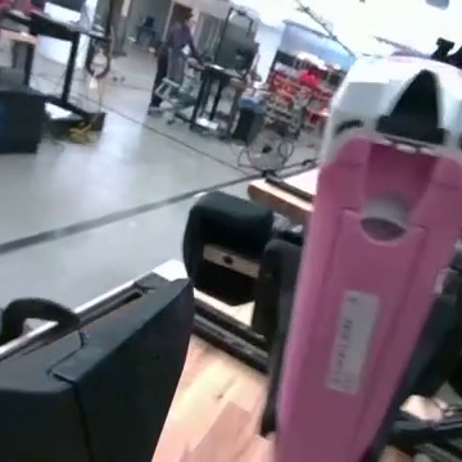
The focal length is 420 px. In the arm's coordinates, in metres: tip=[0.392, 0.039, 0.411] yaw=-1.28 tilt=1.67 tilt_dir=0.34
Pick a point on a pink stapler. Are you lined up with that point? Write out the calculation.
Pink stapler: at (376, 244)
Going straight down, the gripper lands at: (327, 306)
Offset right in the picture ≈ 0.005 m
Offset up in the picture ≈ -0.001 m
Picture right, in the arm's axes = (cos(yaw), sin(yaw)) = (cos(-1.28), sin(-1.28)) = (0.287, -0.958)
Picture up, in the arm's axes = (-sin(yaw), cos(yaw)) = (0.958, 0.287)
Move = offset right × picture right + offset up × picture up = 0.005 × (0.287, -0.958) + (-0.001) × (0.958, 0.287) = (0.000, -0.005) m
Goal = tip + move = (0.392, 0.039) + (0.000, -0.005) = (0.392, 0.034) m
Length of the move = √(0.000² + (-0.005)²) = 0.005 m
Lined up (within 0.02 m)? 0.005 < 0.02, so yes
